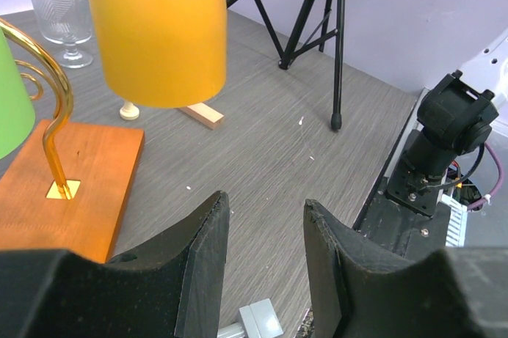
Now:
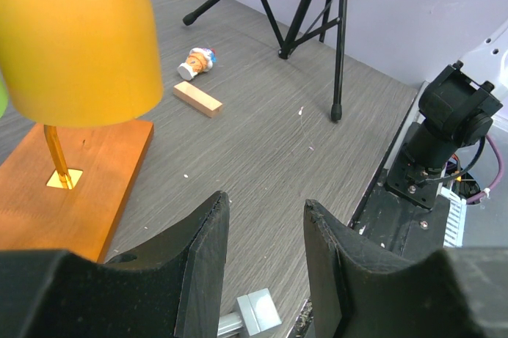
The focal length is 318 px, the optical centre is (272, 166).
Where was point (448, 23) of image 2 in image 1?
[446, 31]
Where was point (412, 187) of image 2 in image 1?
[413, 195]
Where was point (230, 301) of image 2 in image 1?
[232, 312]
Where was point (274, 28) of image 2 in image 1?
[274, 39]
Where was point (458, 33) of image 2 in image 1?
[456, 41]
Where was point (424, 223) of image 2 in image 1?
[425, 231]
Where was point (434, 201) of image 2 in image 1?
[435, 209]
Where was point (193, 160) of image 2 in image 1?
[195, 172]
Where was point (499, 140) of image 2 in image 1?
[500, 145]
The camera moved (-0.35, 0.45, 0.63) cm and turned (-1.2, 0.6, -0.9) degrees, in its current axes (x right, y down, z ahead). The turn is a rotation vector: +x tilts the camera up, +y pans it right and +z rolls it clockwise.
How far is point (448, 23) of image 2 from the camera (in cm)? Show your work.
Match in image 1: (446, 31)
Lens distortion: small
Corrected for the turn = (446, 31) rotated by (1.2, -0.6, 0.9) degrees = (445, 27)
Disparity in y = 27 - 23 = 4 px, too small to triangulate
Depth by eye ≈ 64.1 cm
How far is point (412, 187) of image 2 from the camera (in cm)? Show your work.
Match in image 1: (413, 195)
Lens distortion: small
Corrected for the turn = (413, 195) rotated by (1.2, -0.6, 0.9) degrees = (408, 190)
Disparity in x = 408 - 412 = -4 px, too small to triangulate
Depth by eye ≈ 44.5 cm
